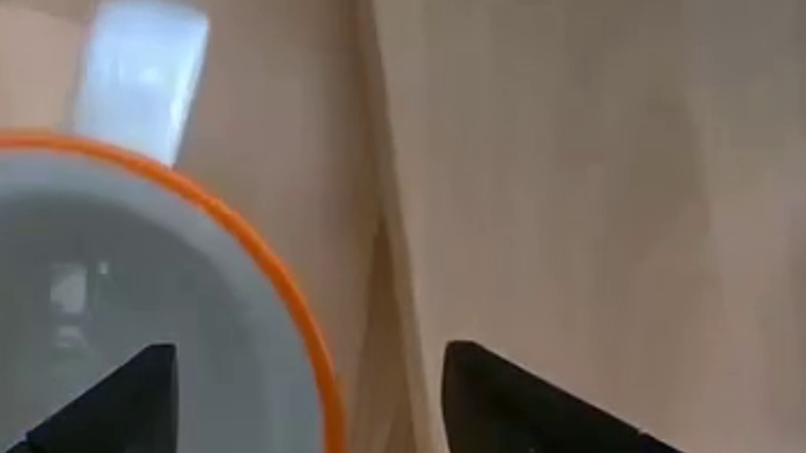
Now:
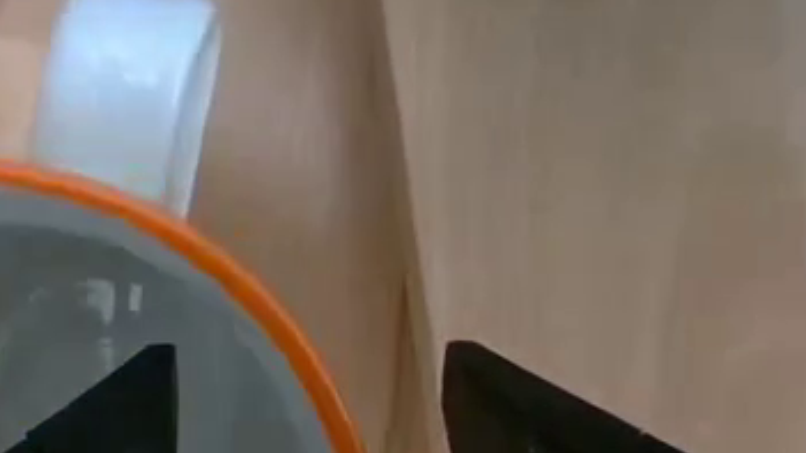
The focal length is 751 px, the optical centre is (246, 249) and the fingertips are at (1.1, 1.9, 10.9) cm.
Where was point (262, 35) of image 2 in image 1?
[251, 27]
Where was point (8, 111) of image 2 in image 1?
[30, 76]
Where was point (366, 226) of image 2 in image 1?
[345, 205]
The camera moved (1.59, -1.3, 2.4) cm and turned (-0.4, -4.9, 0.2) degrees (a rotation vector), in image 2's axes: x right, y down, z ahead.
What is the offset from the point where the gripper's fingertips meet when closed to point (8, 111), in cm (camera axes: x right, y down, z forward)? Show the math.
In image 1: (30, 76)
Lens distortion: small
Corrected for the turn = (30, 76) rotated by (0.4, 4.9, -0.2) degrees = (97, 75)
Disparity in x = 97 - 8 = 89 px
Pixels from centre = 97 - 246 = -149 px
Depth = (focal length × move right - pixels from centre × move ahead) / disparity = (751 × 1.59 - (-149) × 2.4) / 89 = (1194.09 - (-357.6)) / 89 = 1551.69 / 89 = 17.4 cm
Right of the camera = (x - centre x) × depth / focal length = (8 - 246) × 17.4 / 751 = -5.5 cm
Down from the camera = (y - centre y) × depth / focal length = (111 - 249) × 17.4 / 751 = -3.2 cm
From the fingertips = (right, down, depth) - fingertips = (-5.5, -3.2, 17.4) - (1.1, 1.9, 10.9) = (-6.6, -5.1, 6.5) cm
Between the fingers? no
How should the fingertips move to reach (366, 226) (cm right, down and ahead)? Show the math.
In image 1: (345, 205)
Lens distortion: small
Corrected for the turn = (345, 205) rotated by (0.4, 4.9, -0.2) degrees = (411, 199)
Disparity in x = 411 - 366 = 45 px
Pixels from centre = 411 - 246 = 165 px
Depth = (focal length × move right - pixels from centre × move ahead) / disparity = (751 × 1.59 - 165 × 2.4) / 45 = (1194.09 - 396) / 45 = 798.09 / 45 = 17.7 cm
Right of the camera = (x - centre x) × depth / focal length = (366 - 246) × 17.7 / 751 = 2.8 cm
Down from the camera = (y - centre y) × depth / focal length = (226 - 249) × 17.7 / 751 = -0.5 cm
From the fingertips = (right, down, depth) - fingertips = (2.8, -0.5, 17.7) - (1.1, 1.9, 10.9) = (1.7, -2.4, 6.8) cm
Between the fingers? no
